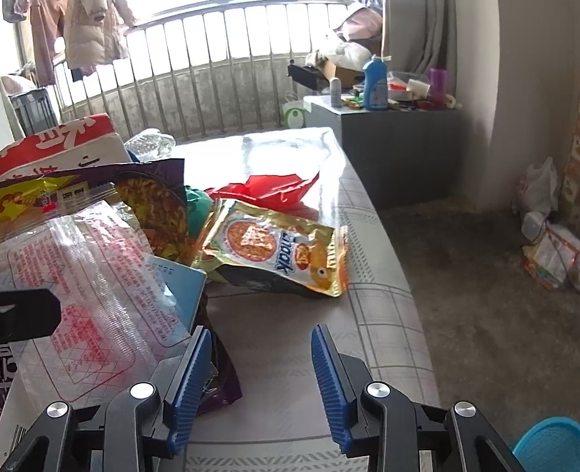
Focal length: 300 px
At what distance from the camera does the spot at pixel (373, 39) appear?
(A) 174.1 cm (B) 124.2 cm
B
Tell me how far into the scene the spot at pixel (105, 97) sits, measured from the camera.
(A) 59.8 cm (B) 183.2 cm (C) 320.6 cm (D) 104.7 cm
B
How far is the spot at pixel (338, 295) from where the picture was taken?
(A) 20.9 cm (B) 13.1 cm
A
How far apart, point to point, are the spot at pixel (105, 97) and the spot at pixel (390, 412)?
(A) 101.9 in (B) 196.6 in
A
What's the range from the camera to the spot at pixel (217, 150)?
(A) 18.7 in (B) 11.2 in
A
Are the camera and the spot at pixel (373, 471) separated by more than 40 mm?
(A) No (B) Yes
B
